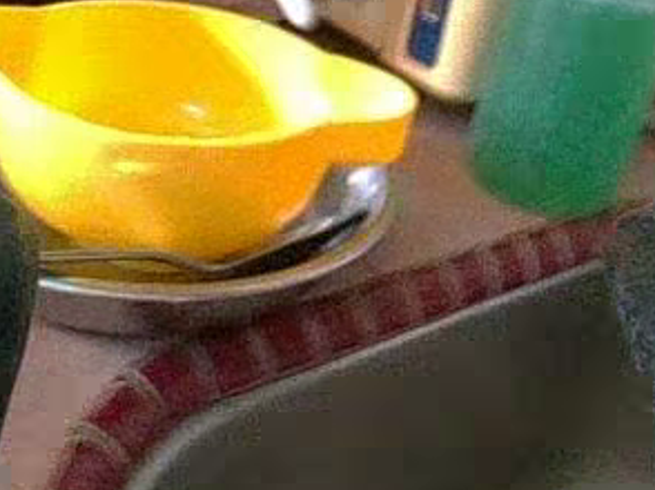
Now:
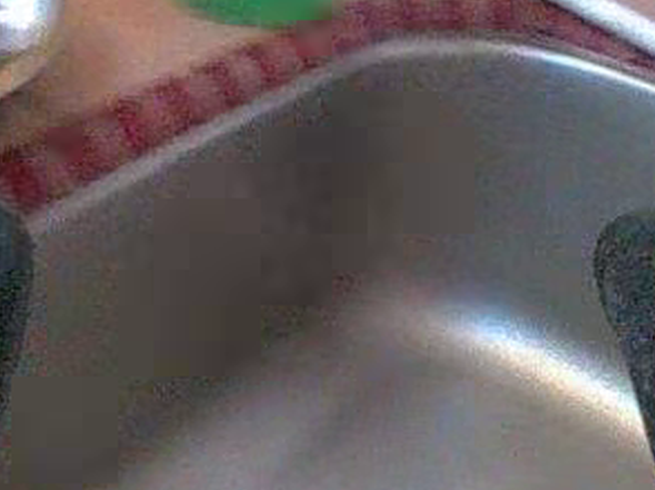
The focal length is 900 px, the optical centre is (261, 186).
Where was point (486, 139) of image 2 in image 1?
out of view
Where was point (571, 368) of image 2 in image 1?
out of view
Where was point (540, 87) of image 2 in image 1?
out of view
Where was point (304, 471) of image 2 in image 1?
out of view
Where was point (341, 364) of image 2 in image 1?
out of view
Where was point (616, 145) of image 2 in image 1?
out of view
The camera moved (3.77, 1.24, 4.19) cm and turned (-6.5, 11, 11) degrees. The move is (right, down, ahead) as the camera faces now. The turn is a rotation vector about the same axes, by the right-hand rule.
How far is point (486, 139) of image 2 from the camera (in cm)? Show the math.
Match in image 1: out of view, so can't triangulate
Estimated depth ~ 34.8 cm
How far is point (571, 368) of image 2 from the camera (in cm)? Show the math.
Match in image 1: out of view, so can't triangulate
Estimated depth ~ 37.0 cm
